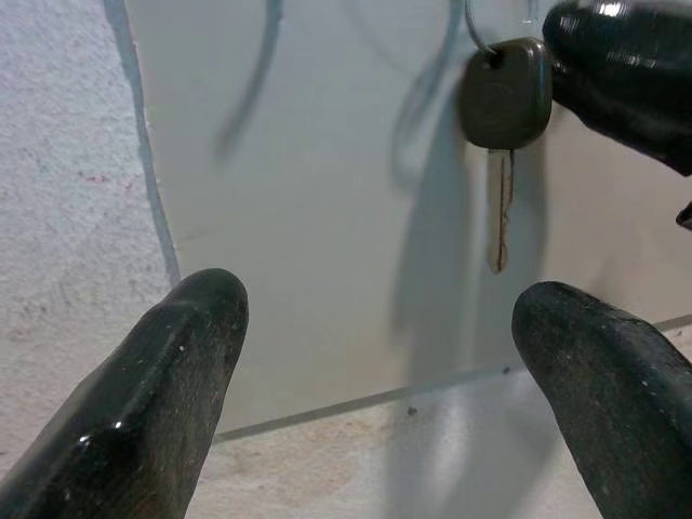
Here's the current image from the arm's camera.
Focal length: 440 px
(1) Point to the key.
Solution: (x=501, y=109)
